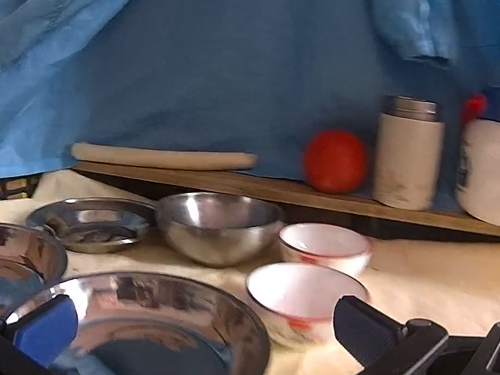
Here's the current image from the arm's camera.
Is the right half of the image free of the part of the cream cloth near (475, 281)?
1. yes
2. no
2. no
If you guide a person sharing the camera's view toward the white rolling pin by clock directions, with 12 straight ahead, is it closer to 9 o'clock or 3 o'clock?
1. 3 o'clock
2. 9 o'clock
2. 9 o'clock
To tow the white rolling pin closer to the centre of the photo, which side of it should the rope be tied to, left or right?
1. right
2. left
1. right
